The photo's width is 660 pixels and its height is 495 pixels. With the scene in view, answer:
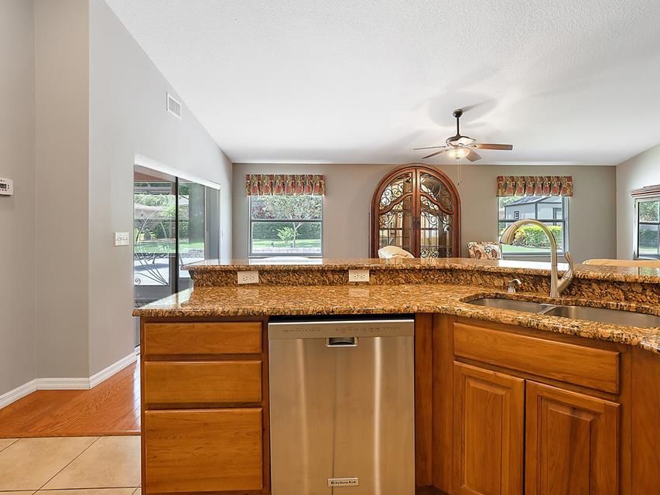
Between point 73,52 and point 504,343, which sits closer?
point 504,343

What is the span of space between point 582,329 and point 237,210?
6017mm

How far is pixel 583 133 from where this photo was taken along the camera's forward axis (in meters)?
5.06

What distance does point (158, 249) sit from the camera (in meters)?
3.81

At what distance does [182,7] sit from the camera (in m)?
2.92

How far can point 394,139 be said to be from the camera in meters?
5.36

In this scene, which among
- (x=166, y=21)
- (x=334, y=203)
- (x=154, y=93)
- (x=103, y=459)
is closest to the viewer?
(x=103, y=459)

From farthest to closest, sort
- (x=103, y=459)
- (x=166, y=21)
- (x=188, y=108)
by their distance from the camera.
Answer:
(x=188, y=108)
(x=166, y=21)
(x=103, y=459)

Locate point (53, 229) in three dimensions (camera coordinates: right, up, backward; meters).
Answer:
(-1.91, 0.13, -2.78)

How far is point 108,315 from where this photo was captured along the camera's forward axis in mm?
3038

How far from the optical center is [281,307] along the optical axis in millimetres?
1501

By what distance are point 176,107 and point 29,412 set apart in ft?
9.93

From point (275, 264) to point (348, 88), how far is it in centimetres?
261

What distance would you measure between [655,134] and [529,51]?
346cm

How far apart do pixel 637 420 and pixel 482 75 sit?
3.41 metres

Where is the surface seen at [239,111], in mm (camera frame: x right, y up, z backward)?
(-1057, 1606, -4575)

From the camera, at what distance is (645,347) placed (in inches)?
38.3

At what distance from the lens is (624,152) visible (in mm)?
5864

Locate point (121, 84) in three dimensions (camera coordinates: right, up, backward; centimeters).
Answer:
(-165, 130, -315)

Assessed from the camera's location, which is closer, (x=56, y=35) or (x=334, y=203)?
(x=56, y=35)

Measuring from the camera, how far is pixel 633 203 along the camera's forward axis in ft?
19.7

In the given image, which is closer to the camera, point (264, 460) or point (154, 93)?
point (264, 460)

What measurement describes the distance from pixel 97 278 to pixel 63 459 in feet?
4.27
